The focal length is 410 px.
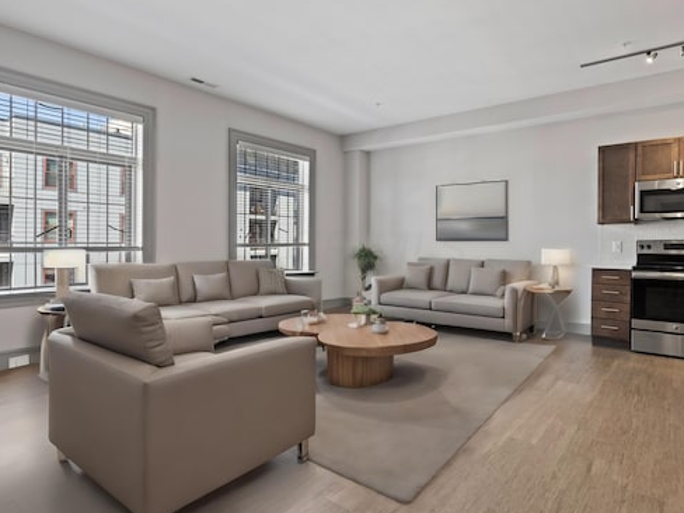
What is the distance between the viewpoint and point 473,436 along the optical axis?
100 inches

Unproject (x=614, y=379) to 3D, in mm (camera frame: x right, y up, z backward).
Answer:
(2467, -1106, -3547)

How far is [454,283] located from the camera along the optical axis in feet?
19.7

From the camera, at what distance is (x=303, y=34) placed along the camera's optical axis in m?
3.85

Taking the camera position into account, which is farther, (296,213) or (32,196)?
(296,213)

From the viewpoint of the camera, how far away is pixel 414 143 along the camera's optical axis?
6.93 m

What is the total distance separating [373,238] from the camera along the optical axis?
24.9 ft

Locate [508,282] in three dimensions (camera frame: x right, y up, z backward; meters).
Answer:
(2.30, -0.35, -5.50)

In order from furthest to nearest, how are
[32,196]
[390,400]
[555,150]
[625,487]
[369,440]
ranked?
[555,150] → [32,196] → [390,400] → [369,440] → [625,487]

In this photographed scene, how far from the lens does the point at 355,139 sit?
24.2ft

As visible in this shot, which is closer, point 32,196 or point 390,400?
point 390,400

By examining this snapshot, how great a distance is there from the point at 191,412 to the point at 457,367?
2.79 meters

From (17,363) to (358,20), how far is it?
176 inches

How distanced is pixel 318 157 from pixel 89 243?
3.71 metres

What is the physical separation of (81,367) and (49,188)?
3.16 m

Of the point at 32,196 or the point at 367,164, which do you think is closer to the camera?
the point at 32,196

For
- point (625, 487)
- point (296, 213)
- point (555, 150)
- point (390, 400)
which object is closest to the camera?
point (625, 487)

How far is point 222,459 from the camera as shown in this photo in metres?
1.89

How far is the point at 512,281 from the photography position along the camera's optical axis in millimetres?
5495

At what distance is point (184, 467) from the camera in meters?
1.76

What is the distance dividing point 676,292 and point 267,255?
210 inches

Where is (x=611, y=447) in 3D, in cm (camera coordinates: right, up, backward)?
(162, -114, -236)

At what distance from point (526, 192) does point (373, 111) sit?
8.35 feet
